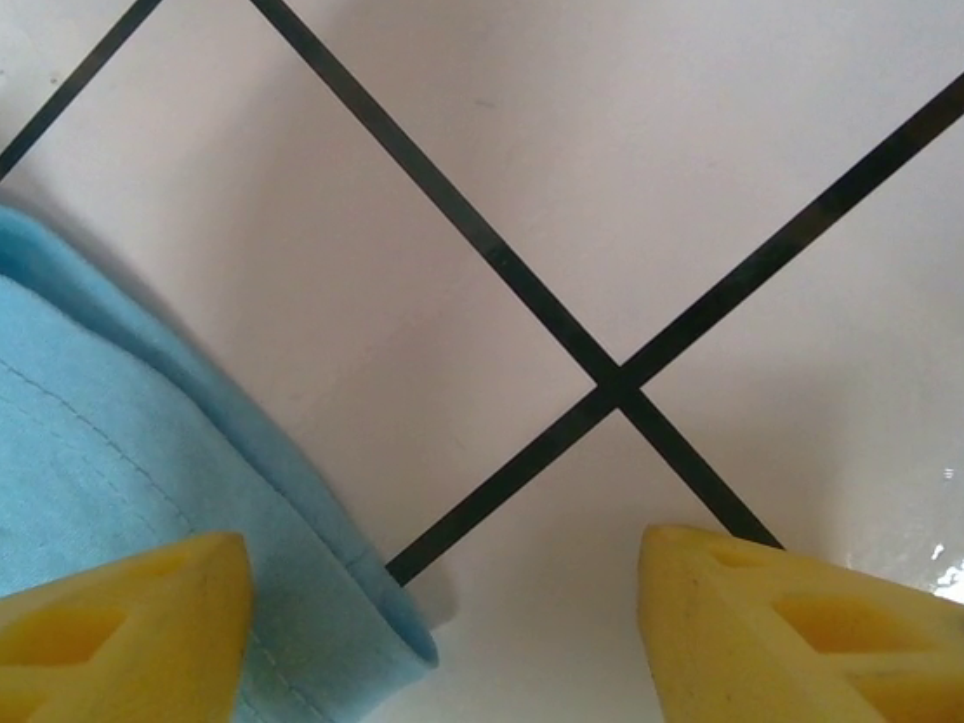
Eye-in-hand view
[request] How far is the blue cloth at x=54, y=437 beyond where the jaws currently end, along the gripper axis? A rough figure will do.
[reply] Something like 1 in.
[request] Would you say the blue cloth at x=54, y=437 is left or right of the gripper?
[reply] Left.
